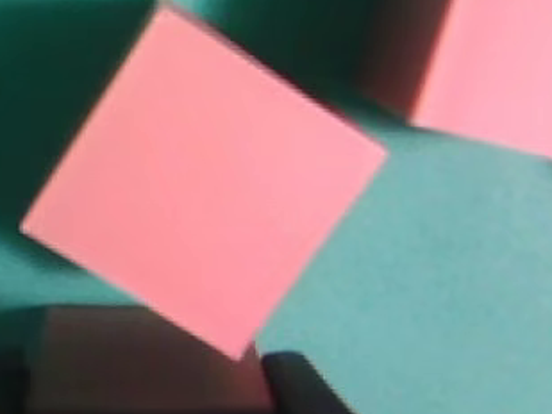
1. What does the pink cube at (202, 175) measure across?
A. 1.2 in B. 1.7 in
A
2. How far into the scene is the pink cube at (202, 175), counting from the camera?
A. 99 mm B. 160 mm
A
